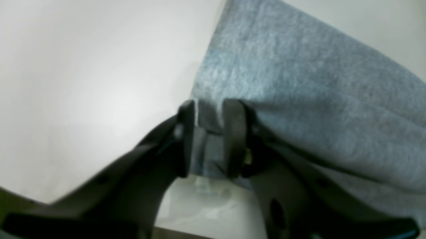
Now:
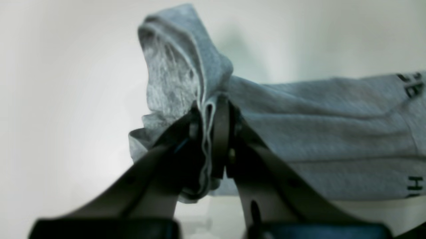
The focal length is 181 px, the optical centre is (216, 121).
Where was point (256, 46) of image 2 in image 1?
out of view
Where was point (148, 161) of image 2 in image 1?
on the gripper
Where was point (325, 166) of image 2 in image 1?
[409, 164]
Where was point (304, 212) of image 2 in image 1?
on the gripper
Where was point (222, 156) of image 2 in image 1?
on the gripper
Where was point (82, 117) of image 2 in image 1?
[111, 10]
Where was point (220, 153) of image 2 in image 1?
on the gripper
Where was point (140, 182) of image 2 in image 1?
on the gripper
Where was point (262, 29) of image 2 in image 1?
out of view
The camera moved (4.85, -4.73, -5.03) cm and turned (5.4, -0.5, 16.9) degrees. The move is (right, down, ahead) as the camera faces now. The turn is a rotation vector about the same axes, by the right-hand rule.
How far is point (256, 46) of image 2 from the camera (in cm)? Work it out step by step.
Same point in image 1: out of view, so can't triangulate
Depth by eye ≈ 22.5 cm
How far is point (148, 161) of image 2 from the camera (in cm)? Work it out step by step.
Same point in image 1: it moves with the camera, so can't triangulate
Depth by eye ≈ 7.2 cm
